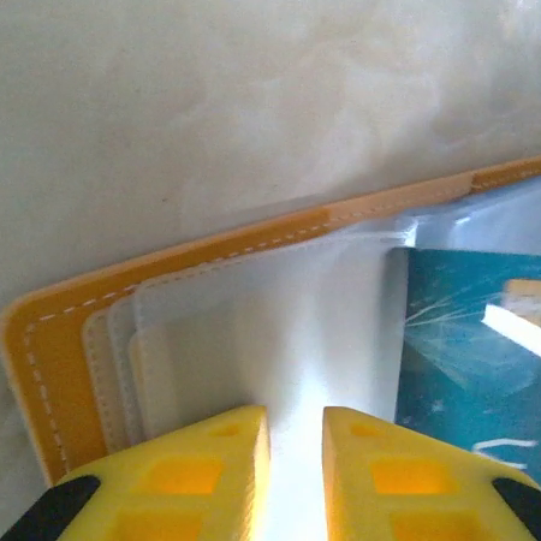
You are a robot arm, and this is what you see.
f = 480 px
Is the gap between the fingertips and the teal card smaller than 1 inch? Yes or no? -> no
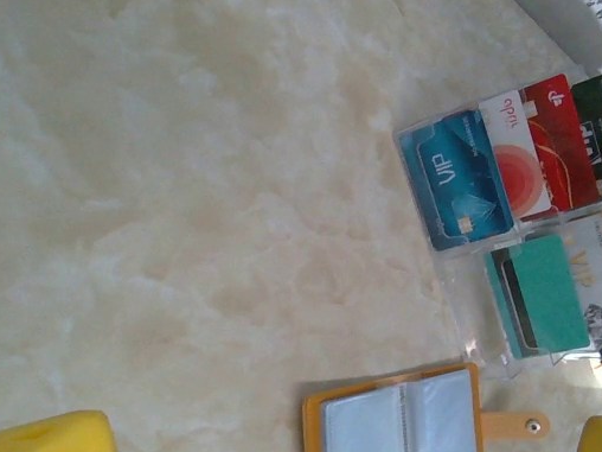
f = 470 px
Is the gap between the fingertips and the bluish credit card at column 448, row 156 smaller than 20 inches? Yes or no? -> yes
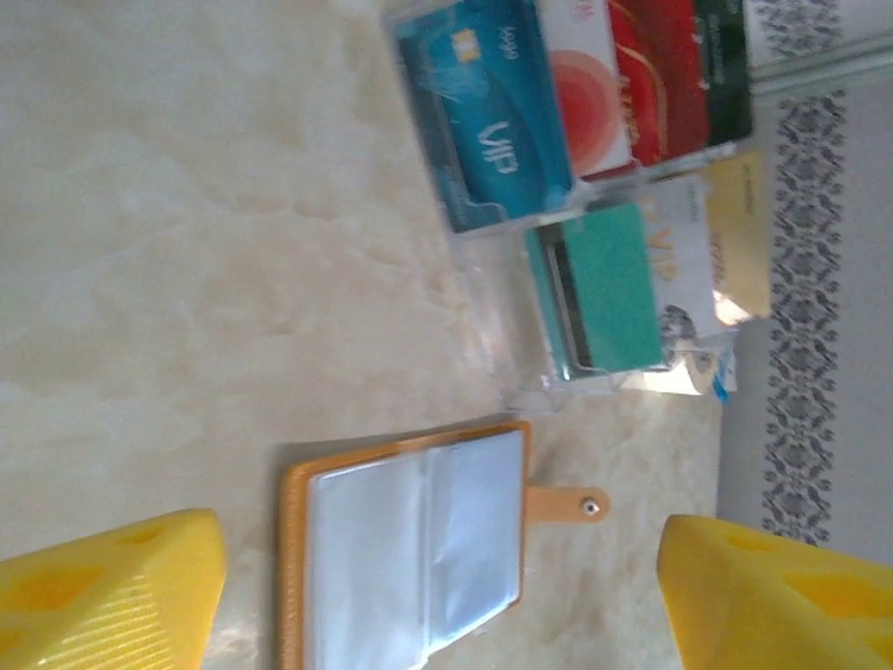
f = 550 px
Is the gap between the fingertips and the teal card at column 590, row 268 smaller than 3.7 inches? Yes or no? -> no
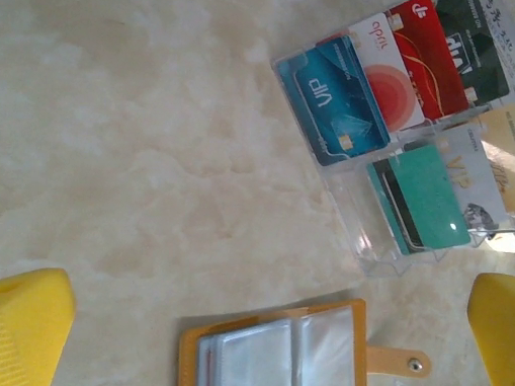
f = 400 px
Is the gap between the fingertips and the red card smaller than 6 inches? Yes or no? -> no
